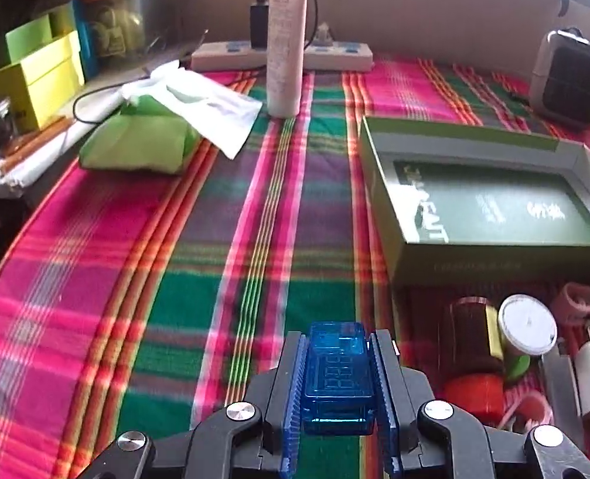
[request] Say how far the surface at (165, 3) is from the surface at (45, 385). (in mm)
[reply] 626
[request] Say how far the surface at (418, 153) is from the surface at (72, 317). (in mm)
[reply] 291
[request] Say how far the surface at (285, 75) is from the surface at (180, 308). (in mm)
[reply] 234
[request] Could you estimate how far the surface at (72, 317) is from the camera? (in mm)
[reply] 183
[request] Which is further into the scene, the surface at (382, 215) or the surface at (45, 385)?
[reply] surface at (382, 215)
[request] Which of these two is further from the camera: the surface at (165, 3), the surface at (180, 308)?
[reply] surface at (165, 3)
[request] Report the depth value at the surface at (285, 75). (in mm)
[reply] 315
